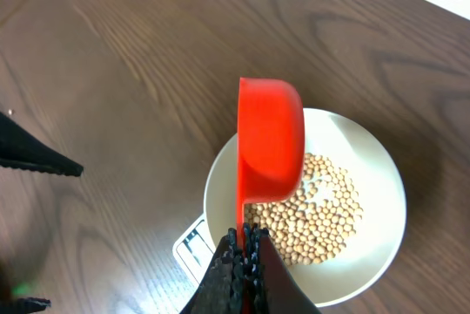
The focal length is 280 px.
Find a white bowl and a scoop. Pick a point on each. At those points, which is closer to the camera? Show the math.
White bowl: at (332, 280), depth: about 24.0 cm
Scoop: at (270, 151), depth: about 11.0 cm
Depths: 11.0 < 24.0
Closer to the camera: scoop
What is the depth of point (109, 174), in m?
0.434
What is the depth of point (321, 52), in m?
0.391
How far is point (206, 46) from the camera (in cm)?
45.5
